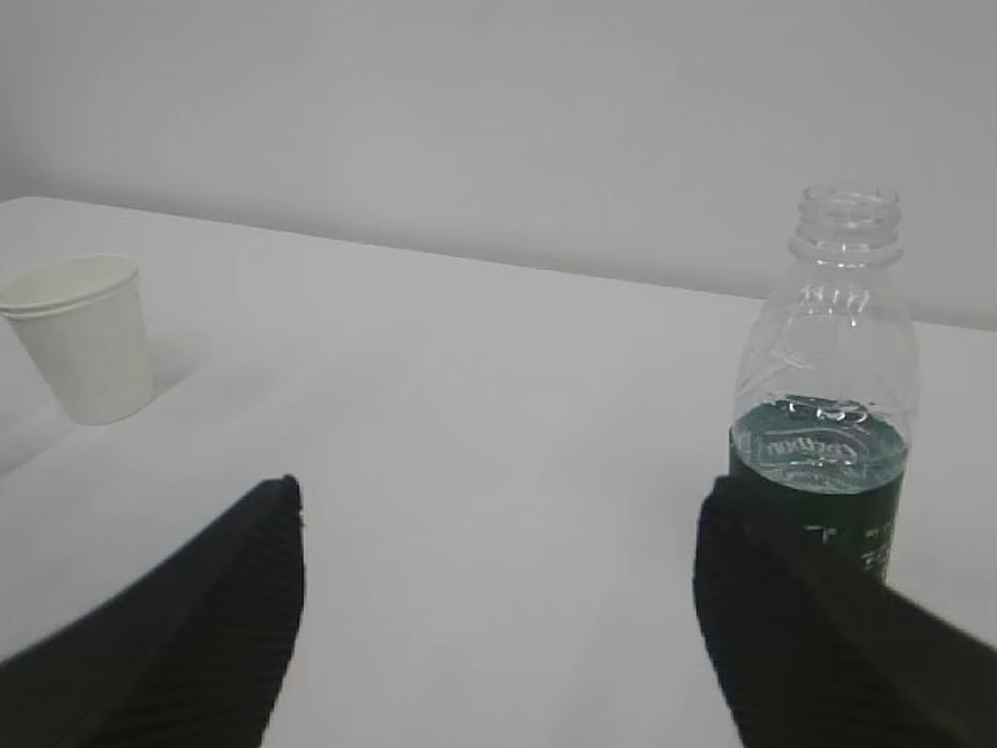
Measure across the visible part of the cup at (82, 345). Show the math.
Physical span ≈ 10.1 cm
Opposite edges: (62, 261), (101, 424)
Span in the image = √((101 − 62)² + (424 − 261)²) = 168 px
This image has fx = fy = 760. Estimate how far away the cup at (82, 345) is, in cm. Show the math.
Distance from the camera = focal length × physical span ÷ span in the image = 760 × 10.1 ÷ 168 = 45.7 cm
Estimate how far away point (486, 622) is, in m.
0.31
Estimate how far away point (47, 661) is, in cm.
7.1
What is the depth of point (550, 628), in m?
0.30
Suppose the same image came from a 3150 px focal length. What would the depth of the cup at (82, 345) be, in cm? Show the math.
Distance from the camera = focal length × physical span ÷ span in the image = 3150 × 10.1 ÷ 168 = 189.4 cm
